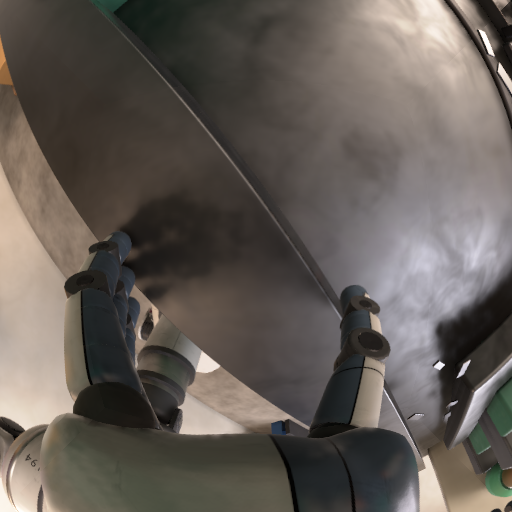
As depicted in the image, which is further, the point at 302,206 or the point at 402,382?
the point at 402,382

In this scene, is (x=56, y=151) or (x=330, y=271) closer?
(x=56, y=151)

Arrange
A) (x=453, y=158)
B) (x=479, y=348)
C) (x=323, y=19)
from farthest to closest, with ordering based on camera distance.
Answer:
(x=479, y=348) → (x=453, y=158) → (x=323, y=19)

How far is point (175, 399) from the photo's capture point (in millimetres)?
412

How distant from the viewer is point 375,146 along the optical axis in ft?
0.60

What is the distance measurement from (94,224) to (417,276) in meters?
0.34

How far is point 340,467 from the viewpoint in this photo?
0.02 metres

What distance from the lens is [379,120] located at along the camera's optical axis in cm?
17.1

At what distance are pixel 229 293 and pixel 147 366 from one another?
0.45 metres

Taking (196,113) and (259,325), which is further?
(259,325)

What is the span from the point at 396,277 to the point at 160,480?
288 millimetres

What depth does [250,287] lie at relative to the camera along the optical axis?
0.428 ft

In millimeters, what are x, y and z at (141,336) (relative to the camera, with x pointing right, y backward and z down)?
(-483, -819, 340)

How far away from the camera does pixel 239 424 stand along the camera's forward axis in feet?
6.56

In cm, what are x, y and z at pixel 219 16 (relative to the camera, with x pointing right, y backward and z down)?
(-3.7, -13.0, -24.2)

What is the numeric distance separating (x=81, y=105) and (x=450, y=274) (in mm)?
431

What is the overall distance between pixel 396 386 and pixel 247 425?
2.37m

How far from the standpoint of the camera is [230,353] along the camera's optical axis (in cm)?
15.3

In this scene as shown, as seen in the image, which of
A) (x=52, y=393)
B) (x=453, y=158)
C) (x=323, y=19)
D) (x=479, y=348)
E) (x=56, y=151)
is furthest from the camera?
(x=52, y=393)

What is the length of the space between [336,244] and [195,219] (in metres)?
0.16

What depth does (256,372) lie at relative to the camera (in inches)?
6.36

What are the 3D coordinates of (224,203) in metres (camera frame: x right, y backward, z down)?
(-0.016, -0.112, -0.027)

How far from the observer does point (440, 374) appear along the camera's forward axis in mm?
331
